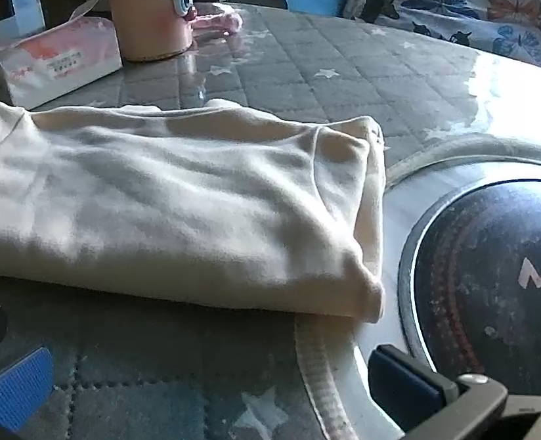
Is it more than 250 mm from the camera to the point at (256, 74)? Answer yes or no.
Yes.
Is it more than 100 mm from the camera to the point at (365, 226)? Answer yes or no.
Yes.
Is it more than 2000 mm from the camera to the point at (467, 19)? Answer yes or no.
No.
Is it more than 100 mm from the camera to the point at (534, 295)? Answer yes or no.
Yes.
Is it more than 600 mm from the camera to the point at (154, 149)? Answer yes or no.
No.
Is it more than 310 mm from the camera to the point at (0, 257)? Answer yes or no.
No.
